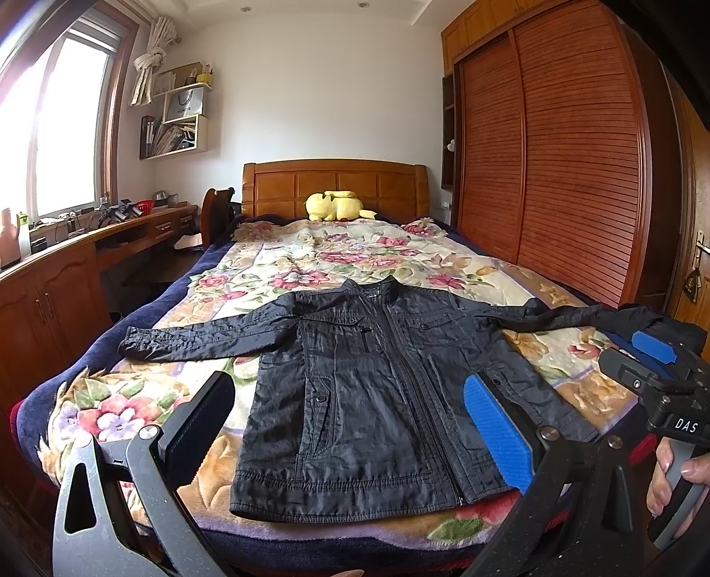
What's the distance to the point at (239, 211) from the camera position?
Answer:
Close to 1887mm.
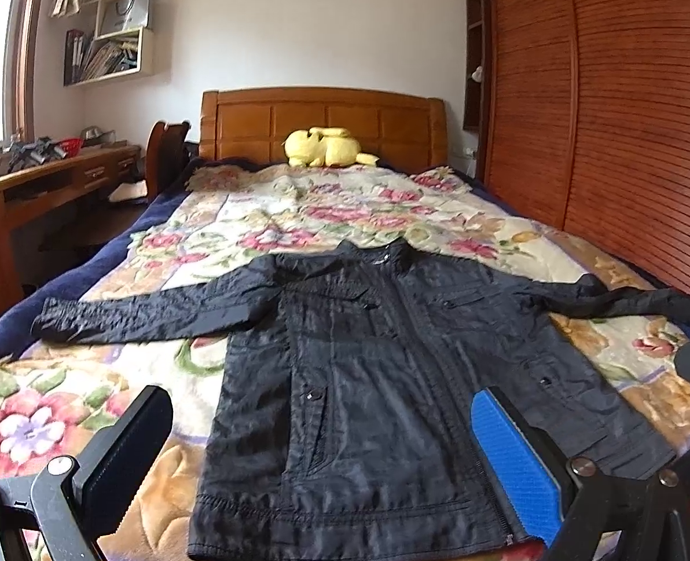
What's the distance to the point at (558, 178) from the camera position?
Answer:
Close to 1190mm.
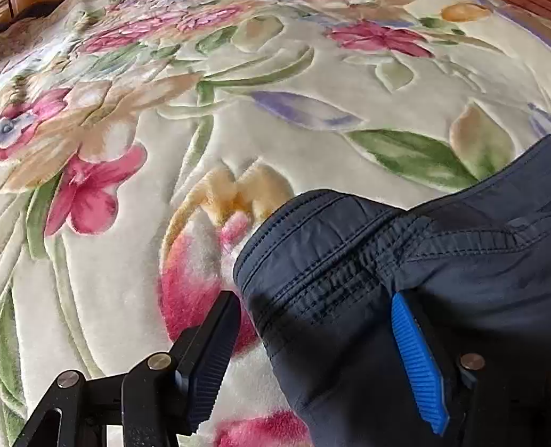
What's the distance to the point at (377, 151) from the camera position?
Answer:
Close to 228mm.
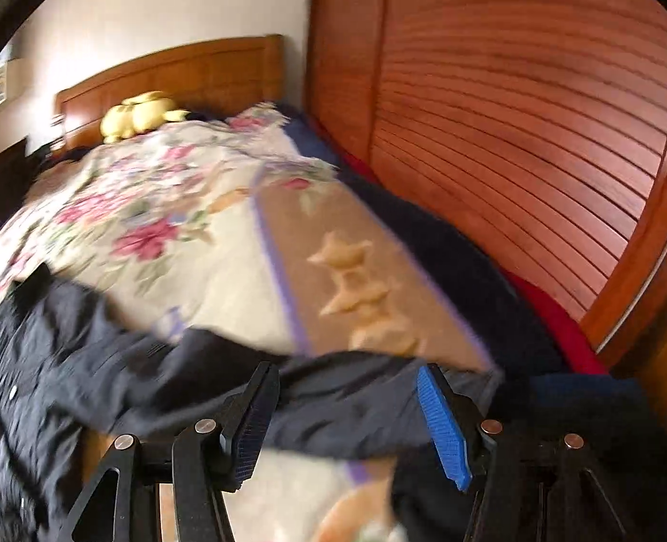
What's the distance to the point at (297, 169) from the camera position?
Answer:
Close to 561mm.
